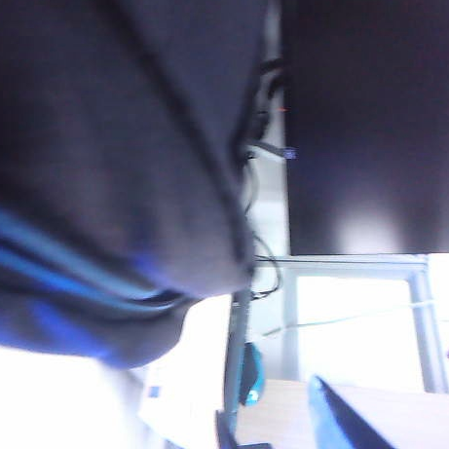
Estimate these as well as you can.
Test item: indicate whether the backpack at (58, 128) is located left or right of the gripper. Left
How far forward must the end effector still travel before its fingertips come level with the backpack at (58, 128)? 0.6 inches
